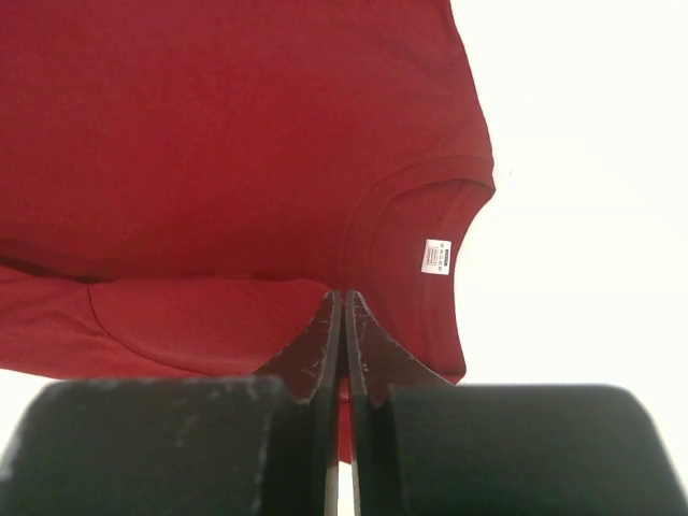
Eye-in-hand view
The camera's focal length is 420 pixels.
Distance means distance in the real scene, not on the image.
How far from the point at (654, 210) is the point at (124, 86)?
446 millimeters.

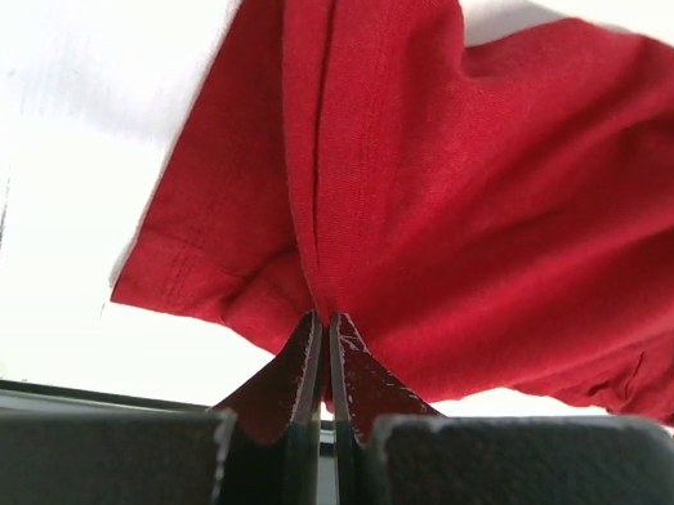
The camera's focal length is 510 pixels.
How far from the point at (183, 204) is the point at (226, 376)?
93 millimeters.

